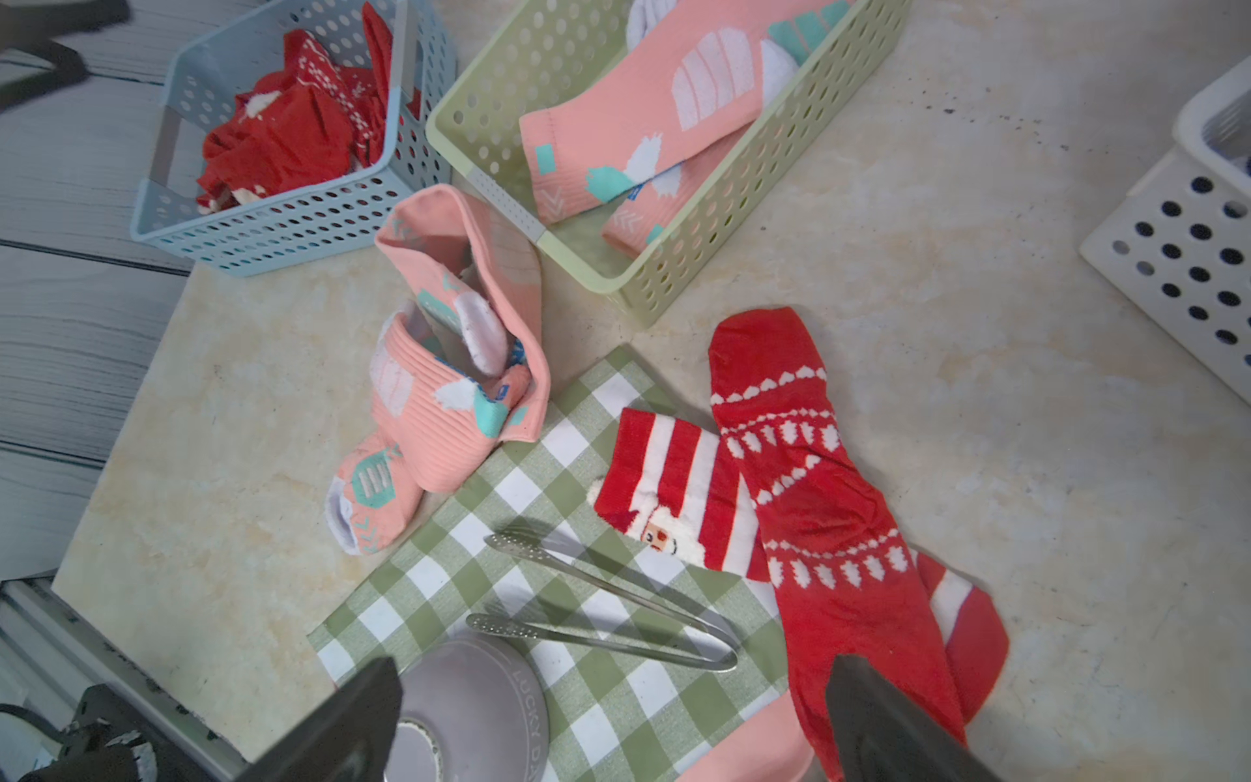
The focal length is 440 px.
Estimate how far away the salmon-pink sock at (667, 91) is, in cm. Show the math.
Actual span ≈ 8.3 cm
Edge pixels: (635, 48), (707, 146)
Span in the image = √((707 − 635)² + (146 − 48)²) = 122 px
Distance = focal length × actual span / span in the image = 440 × 8.3 / 122 = 29.9 cm
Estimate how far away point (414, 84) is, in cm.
34.8
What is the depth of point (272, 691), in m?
0.362
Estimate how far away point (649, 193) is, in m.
0.321
